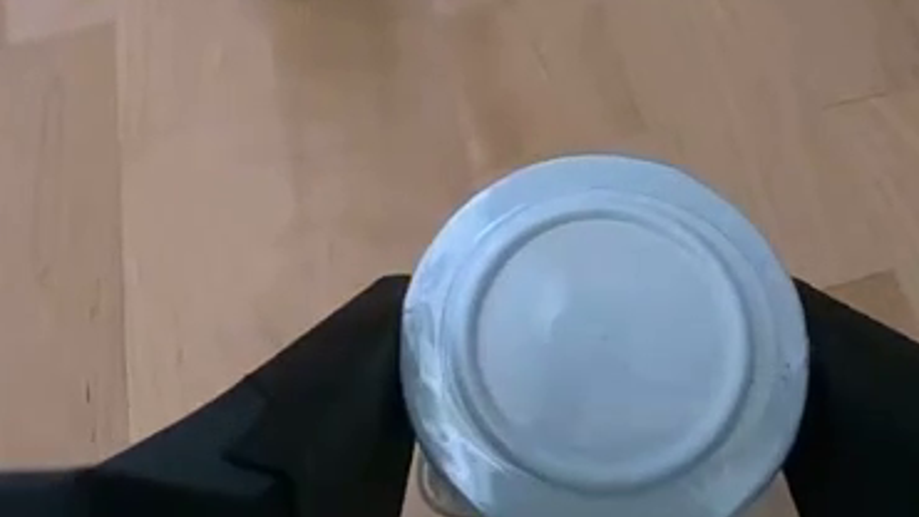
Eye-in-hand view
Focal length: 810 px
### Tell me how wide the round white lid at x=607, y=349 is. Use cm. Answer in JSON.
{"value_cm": 4.3}

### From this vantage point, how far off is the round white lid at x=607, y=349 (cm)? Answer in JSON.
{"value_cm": 8.5}

